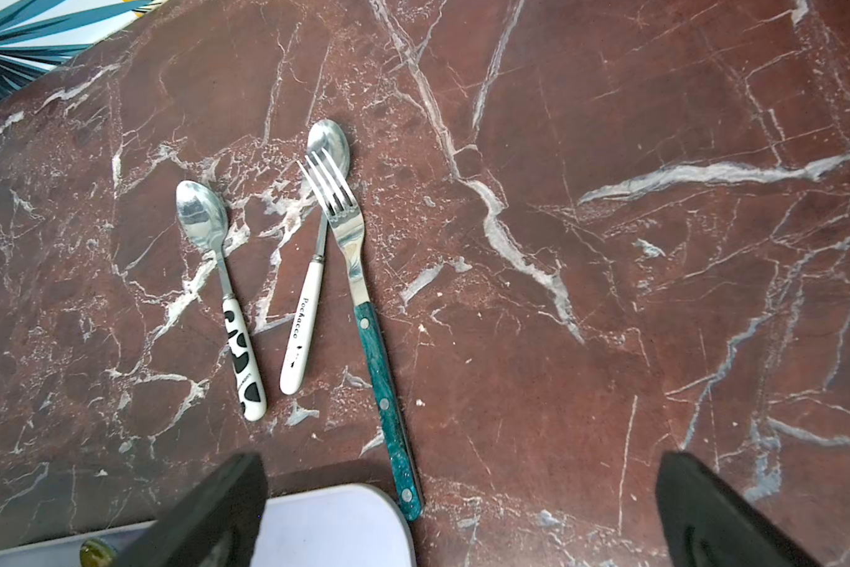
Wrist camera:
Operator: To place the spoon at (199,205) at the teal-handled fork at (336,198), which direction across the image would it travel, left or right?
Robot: right
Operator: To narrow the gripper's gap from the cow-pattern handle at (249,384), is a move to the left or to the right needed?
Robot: left
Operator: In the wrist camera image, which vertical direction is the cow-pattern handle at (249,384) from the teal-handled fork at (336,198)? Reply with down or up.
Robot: down
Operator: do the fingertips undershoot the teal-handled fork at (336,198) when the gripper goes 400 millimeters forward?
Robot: no
